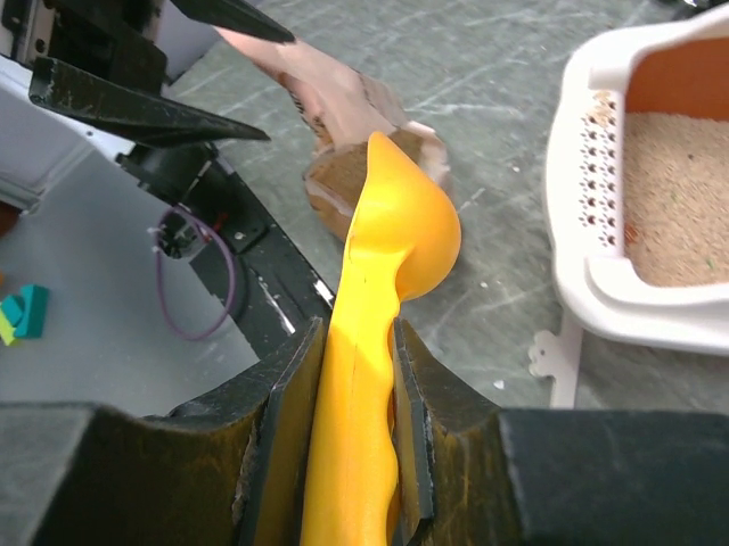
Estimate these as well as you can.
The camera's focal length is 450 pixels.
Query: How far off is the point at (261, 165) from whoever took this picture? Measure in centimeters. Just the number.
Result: 62.8
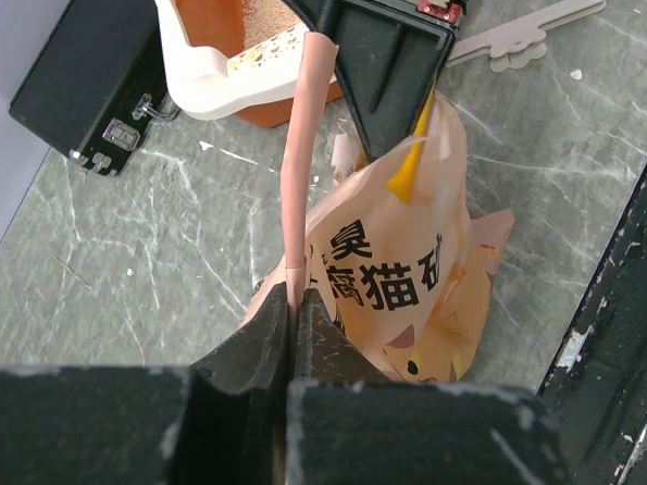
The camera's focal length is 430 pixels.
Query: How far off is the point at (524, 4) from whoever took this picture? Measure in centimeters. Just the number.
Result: 38.9
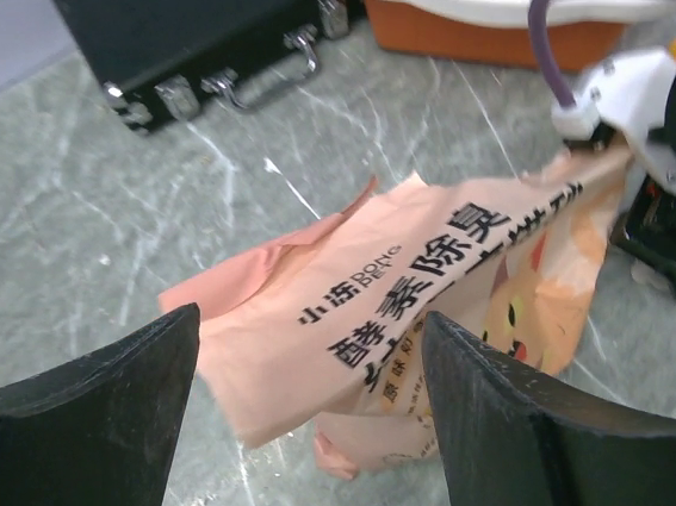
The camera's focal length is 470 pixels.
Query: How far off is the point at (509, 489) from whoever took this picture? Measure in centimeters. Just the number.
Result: 7.7
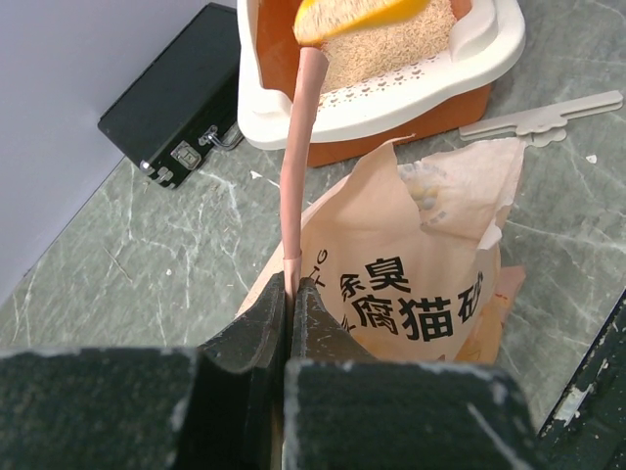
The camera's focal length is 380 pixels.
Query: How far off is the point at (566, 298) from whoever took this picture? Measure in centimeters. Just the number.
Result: 32.3
